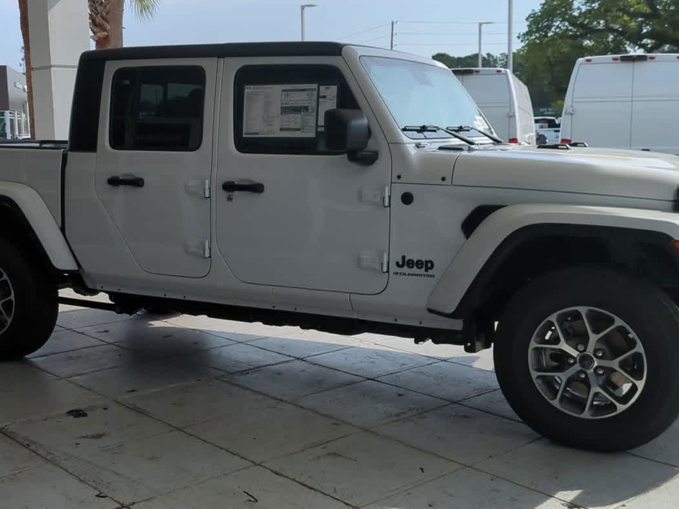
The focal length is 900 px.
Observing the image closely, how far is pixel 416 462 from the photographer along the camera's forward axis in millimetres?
4249

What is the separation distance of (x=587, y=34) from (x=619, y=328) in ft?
137

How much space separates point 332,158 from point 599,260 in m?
1.42

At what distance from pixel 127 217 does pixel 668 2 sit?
128 feet

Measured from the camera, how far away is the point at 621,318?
410 centimetres

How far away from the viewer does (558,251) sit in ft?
14.5

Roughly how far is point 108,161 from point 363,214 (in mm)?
1733

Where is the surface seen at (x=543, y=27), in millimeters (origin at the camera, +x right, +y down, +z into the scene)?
(10083, -11216, 44462)

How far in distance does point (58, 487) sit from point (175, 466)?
1.75 feet

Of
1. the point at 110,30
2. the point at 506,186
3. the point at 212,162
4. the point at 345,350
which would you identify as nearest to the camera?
the point at 506,186

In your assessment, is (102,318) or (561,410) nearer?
(561,410)

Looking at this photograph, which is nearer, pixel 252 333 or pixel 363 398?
pixel 363 398

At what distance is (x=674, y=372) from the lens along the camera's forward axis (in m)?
4.03

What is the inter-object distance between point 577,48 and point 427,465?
42.1 meters

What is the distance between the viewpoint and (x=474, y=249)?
429 cm

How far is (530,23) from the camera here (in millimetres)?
45184

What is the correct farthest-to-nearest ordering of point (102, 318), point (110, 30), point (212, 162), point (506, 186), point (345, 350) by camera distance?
point (110, 30) → point (102, 318) → point (345, 350) → point (212, 162) → point (506, 186)

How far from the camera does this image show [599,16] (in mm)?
42217

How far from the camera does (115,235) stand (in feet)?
17.7

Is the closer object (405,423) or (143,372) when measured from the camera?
(405,423)

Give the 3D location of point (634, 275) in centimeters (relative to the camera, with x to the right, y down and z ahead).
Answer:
(135, 10, 418)

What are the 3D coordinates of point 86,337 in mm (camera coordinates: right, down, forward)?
(-1922, 632, 6800)

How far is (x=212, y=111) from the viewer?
5081 millimetres
